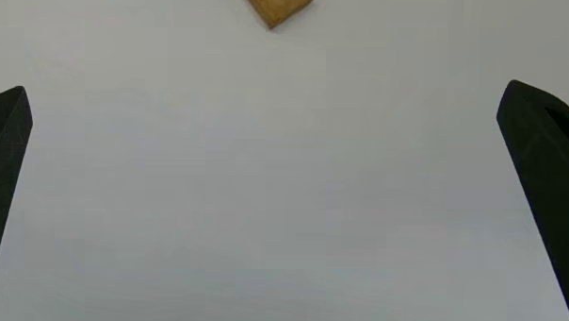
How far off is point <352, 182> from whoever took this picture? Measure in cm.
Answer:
36.9 cm
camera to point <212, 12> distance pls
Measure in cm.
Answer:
36.0 cm
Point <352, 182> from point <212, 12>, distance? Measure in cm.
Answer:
13.1 cm
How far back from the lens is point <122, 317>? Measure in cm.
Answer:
34.3 cm
